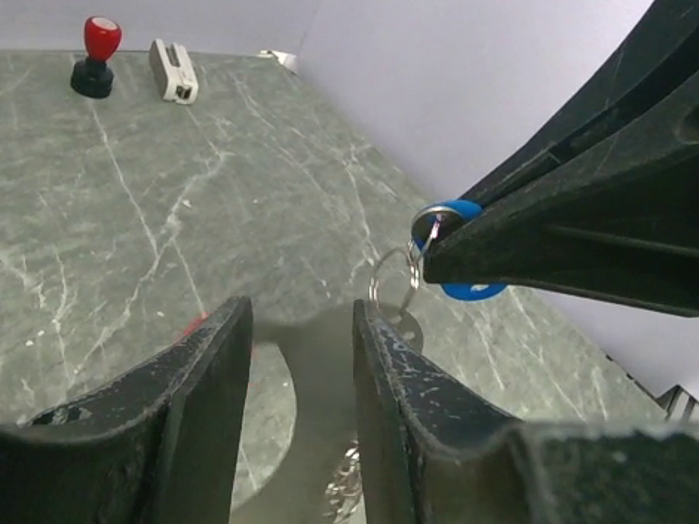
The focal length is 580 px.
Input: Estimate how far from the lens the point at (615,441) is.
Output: 0.035 m
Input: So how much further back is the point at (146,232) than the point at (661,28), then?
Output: 0.352 m
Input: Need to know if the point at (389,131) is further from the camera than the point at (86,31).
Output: yes
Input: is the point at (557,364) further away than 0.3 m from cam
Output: yes
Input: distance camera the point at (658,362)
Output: 0.711 m
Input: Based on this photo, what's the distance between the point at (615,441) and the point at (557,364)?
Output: 0.632 m
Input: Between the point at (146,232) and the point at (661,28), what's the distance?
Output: 0.430 m
